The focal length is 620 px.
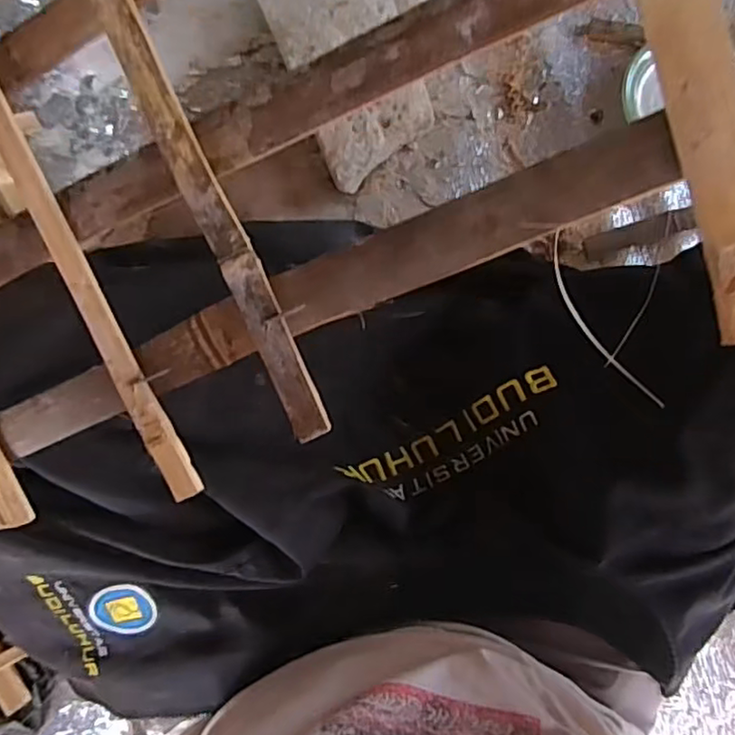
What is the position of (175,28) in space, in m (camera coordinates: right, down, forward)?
(-0.188, -0.337, 0.680)

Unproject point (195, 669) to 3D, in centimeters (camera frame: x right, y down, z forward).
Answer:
(-12.0, 21.7, 44.1)

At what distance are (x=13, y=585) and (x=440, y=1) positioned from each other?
0.429 meters

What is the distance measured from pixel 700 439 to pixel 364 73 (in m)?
0.334

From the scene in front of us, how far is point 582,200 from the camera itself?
0.773 feet

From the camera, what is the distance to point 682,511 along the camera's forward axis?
16.69 inches

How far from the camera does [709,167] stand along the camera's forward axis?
208mm

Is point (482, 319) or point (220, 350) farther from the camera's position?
point (482, 319)

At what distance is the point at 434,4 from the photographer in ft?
0.804

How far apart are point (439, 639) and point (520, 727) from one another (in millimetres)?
84

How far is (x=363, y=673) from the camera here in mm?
387

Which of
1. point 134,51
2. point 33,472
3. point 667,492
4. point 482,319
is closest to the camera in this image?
point 134,51

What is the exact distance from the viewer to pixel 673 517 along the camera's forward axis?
16.71 inches

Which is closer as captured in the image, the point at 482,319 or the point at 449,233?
the point at 449,233

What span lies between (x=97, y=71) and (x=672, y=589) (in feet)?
2.331

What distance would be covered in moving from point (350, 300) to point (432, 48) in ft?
0.331

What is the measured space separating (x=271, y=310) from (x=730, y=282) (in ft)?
0.584

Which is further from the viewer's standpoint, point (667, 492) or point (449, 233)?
point (667, 492)

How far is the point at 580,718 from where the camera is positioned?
410 millimetres

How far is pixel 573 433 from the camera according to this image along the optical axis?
458 mm

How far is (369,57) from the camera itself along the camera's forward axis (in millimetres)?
252

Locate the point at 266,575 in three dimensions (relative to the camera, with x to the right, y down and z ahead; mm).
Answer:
(-66, 143, 420)

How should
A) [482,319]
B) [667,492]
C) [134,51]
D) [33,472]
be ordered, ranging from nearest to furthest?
[134,51], [33,472], [667,492], [482,319]
